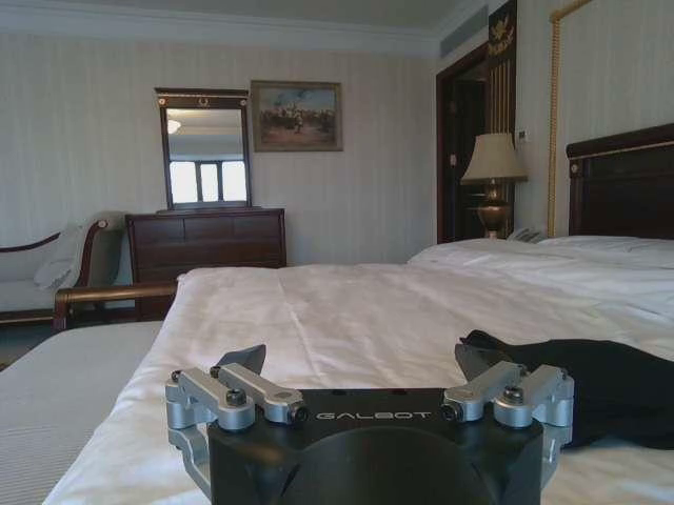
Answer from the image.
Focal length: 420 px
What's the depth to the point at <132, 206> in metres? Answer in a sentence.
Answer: It's roughly 3.44 metres from the lens.
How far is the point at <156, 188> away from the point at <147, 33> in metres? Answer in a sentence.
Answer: The distance is about 1.25 metres.
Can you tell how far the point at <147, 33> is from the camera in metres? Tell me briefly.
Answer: 3.33 metres from the camera.
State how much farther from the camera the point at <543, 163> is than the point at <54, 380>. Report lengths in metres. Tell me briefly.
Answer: Approximately 1.57 metres.
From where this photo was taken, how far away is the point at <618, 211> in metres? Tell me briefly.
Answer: Around 2.13 metres.
